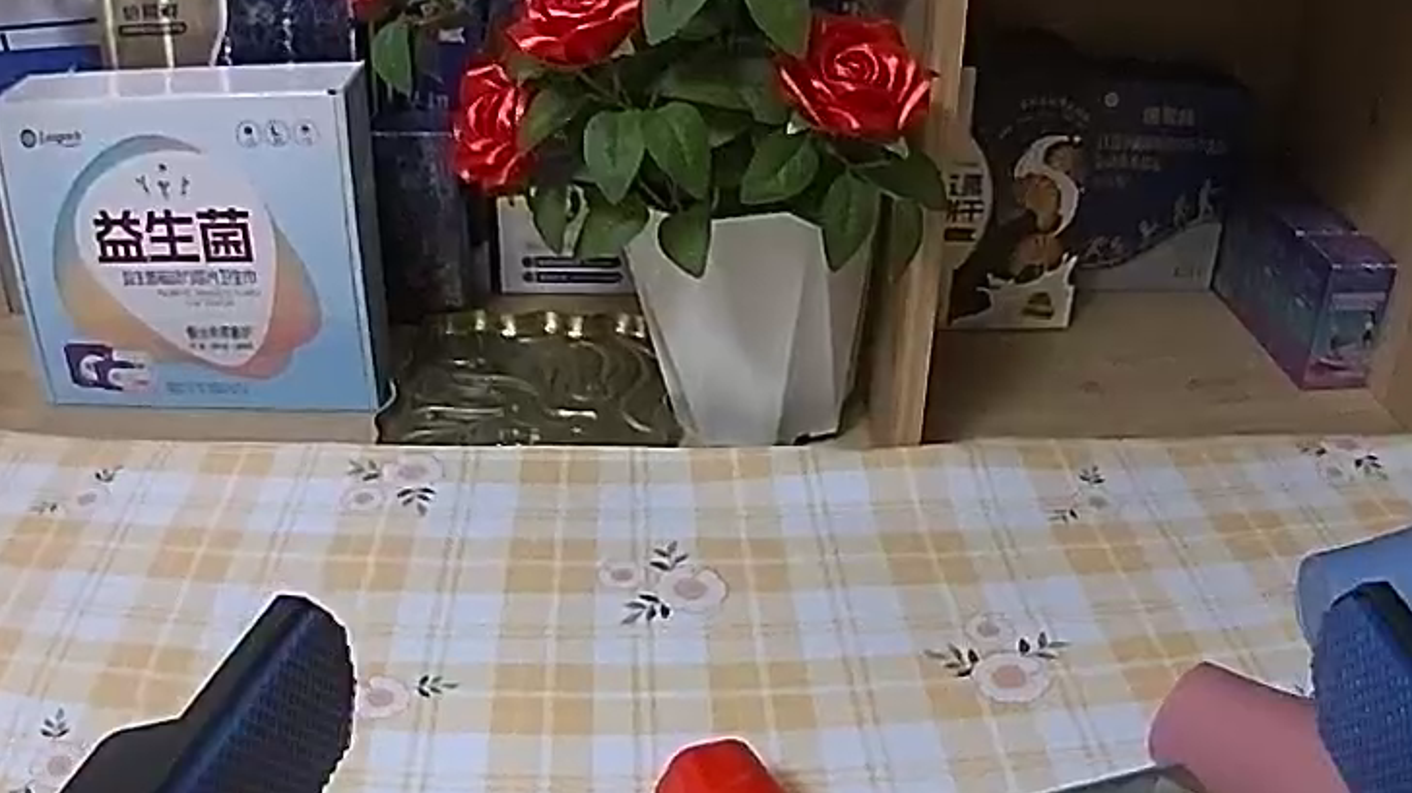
Question: At what distance from the camera does the white flower pot at (753,344) appear in centimeters? Just the number.
Answer: 74.1

Question: Distance from the white flower pot at (753,344) to the box at (192,231) in centimeters? Just the number.
Answer: 39.2

Question: 8 centimetres of clearance, enough for the white flower pot at (753,344)? Reply YES or NO.
Answer: NO

Question: Give me the range from the camera to the box at (192,231). Measure in centimeters. Just the number.
Answer: 73.2

